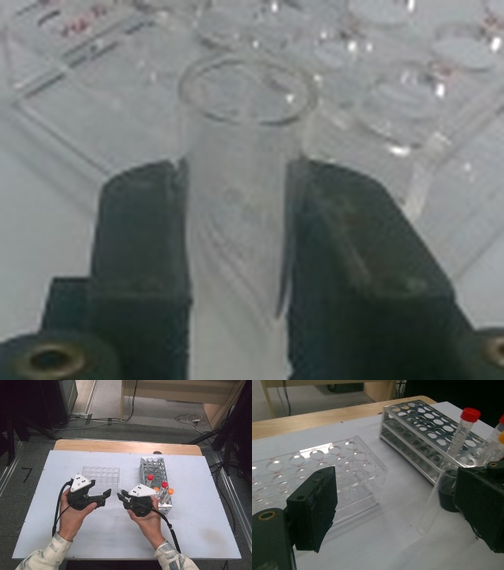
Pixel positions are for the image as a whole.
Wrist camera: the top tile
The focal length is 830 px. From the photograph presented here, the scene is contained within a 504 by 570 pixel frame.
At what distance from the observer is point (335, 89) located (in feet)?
0.609

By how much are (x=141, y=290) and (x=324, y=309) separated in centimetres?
2.1

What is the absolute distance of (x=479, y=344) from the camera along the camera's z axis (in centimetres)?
7.6

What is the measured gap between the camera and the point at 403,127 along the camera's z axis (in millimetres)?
176

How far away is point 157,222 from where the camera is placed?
86 millimetres

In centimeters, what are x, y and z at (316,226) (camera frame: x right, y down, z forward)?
(0.7, 0.4, 8.9)

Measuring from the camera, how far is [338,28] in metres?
0.201

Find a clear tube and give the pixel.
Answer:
(244, 169)

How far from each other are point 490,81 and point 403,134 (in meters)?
0.027

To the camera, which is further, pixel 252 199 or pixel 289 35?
pixel 289 35

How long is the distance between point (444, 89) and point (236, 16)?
0.053 metres

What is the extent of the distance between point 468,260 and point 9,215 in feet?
0.446

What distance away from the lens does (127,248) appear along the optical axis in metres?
0.082

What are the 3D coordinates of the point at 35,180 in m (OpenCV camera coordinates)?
(-0.069, -0.003, 0.257)

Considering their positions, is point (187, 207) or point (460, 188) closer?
point (187, 207)

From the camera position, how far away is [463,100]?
0.597 ft

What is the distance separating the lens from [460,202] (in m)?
0.243
